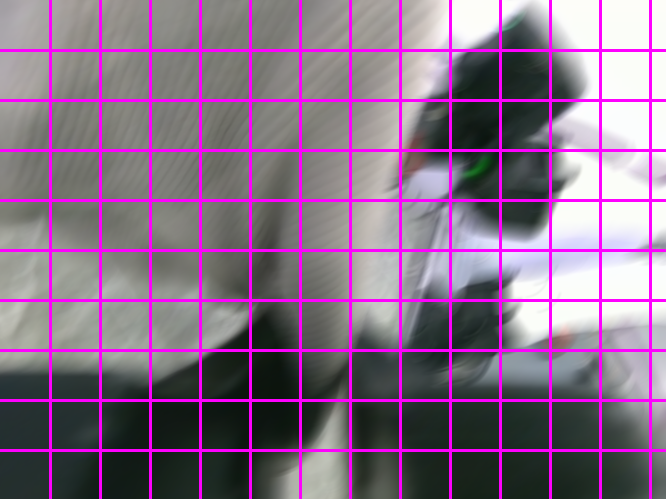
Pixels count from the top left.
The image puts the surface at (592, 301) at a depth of 41.1 cm.
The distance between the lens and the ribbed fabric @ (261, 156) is 8.6 cm.
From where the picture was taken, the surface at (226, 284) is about 11.0 cm away.
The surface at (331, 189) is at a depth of 8.2 cm.
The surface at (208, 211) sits 10.1 cm from the camera.
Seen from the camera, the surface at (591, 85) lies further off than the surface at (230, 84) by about 47.3 cm.
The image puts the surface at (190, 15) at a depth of 7.8 cm.
